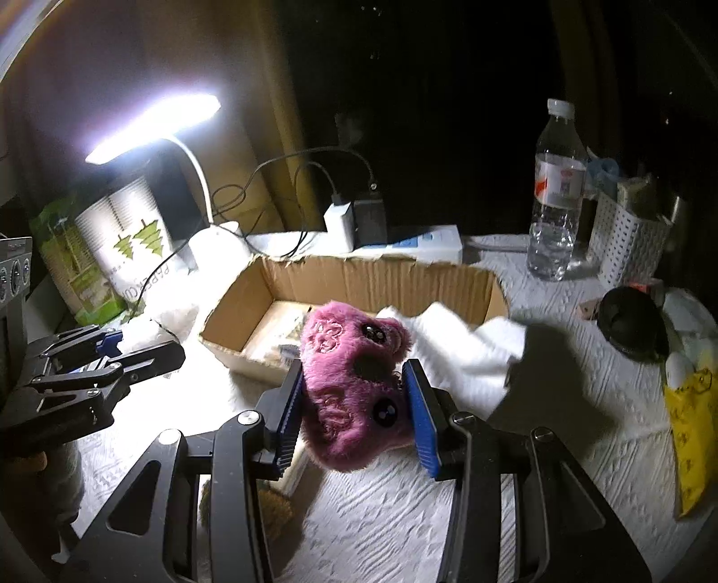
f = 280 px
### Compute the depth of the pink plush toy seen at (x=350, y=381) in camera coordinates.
The camera is 0.099 m from the pink plush toy seen at (x=350, y=381).

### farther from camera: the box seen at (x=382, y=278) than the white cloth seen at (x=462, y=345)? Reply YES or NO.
YES

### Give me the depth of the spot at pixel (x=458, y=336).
The depth is 0.176 m.

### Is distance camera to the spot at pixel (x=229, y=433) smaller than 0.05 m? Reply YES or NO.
NO

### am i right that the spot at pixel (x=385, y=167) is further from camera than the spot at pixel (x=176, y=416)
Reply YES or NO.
YES

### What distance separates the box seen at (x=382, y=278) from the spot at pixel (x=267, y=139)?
Roughly 0.414 m.

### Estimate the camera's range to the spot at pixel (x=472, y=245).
Depth: 0.376 m.

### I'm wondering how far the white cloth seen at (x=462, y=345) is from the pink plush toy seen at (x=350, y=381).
They're about 0.100 m apart.

